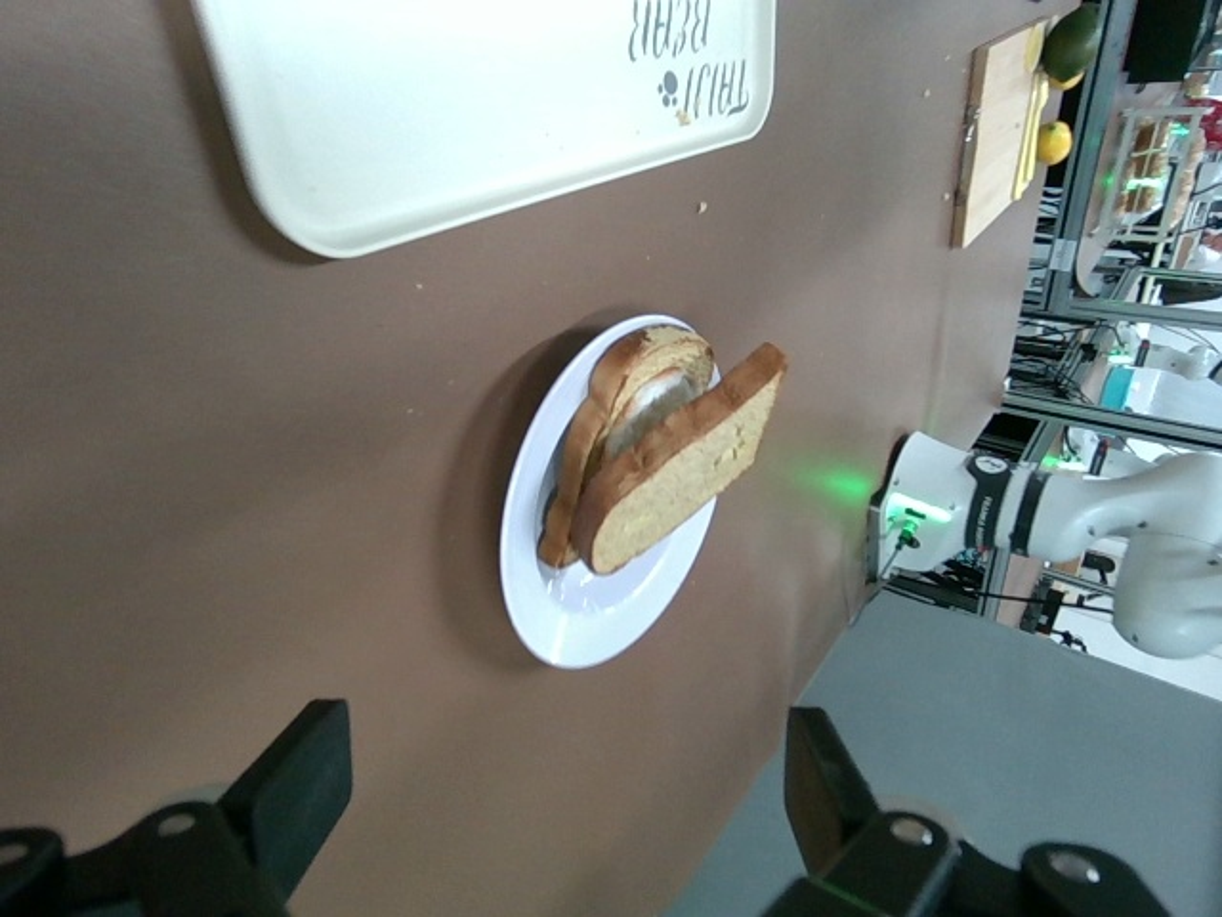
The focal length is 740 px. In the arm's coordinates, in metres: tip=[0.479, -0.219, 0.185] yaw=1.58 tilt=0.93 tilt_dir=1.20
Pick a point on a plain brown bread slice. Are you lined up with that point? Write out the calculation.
Plain brown bread slice: pixel (652, 488)
Where the gripper would land if it went straight down: (189, 516)
Error right in the picture: about 0.194 m
Error up in the picture: about -0.039 m (measured parallel to the ground, though from here the point appears above the landing spot)
Picture right, in the arm's axes = (cos(yaw), sin(yaw)) = (cos(1.58), sin(1.58)) = (-0.009, 1.000)
Picture up, in the arm's axes = (-sin(yaw), cos(yaw)) = (-1.000, -0.009)
Move = error right * picture right + error up * picture up = 0.194 * (-0.009, 1.000) + (-0.039) * (-1.000, -0.009) = (0.037, 0.194) m
Target = tip + move = (0.479, -0.219) + (0.037, 0.194) = (0.516, -0.025) m
Distance to move = sqrt(0.037^2 + 0.194^2) = 0.197 m
Lined up (within 0.02 m)? 0.197 >= 0.02, so no
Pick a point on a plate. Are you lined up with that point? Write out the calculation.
Plate: pixel (575, 616)
Where the gripper would land if it went straight down: (189, 516)
Error right in the picture: about 0.189 m
Error up in the picture: about -0.137 m
Picture right, in the arm's axes = (cos(yaw), sin(yaw)) = (cos(1.58), sin(1.58)) = (-0.009, 1.000)
Picture up, in the arm's axes = (-sin(yaw), cos(yaw)) = (-1.000, -0.009)
Move = error right * picture right + error up * picture up = 0.189 * (-0.009, 1.000) + (-0.137) * (-1.000, -0.009) = (0.135, 0.190) m
Target = tip + move = (0.479, -0.219) + (0.135, 0.190) = (0.614, -0.029) m
Distance to move = sqrt(0.135^2 + 0.190^2) = 0.233 m
Lined up (within 0.02 m)? 0.233 >= 0.02, so no
